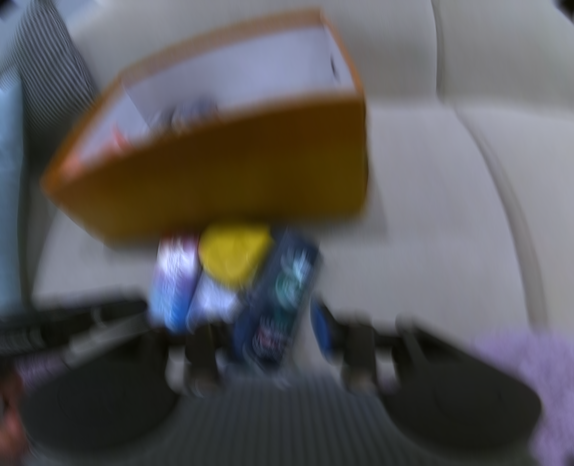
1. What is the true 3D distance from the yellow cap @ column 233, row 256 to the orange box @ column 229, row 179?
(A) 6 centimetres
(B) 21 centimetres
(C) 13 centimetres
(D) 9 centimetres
(A) 6 centimetres
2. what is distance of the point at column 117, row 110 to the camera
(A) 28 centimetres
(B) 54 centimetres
(A) 28 centimetres
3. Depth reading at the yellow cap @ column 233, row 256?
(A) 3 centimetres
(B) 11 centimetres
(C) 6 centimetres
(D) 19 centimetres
(D) 19 centimetres
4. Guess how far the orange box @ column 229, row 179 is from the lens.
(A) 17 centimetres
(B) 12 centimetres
(A) 17 centimetres
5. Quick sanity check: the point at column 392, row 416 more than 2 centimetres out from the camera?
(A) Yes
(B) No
(A) Yes
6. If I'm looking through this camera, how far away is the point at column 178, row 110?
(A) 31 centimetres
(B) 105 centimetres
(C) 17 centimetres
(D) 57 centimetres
(A) 31 centimetres
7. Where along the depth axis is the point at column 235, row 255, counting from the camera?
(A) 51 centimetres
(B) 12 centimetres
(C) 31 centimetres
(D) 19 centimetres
(D) 19 centimetres
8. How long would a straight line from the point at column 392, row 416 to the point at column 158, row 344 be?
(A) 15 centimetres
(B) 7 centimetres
(B) 7 centimetres
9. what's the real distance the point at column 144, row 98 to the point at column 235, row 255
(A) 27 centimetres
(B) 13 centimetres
(A) 27 centimetres
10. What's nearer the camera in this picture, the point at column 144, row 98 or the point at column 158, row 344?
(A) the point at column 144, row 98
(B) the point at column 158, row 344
(B) the point at column 158, row 344
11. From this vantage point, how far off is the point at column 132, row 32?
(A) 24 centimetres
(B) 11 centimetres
(A) 24 centimetres
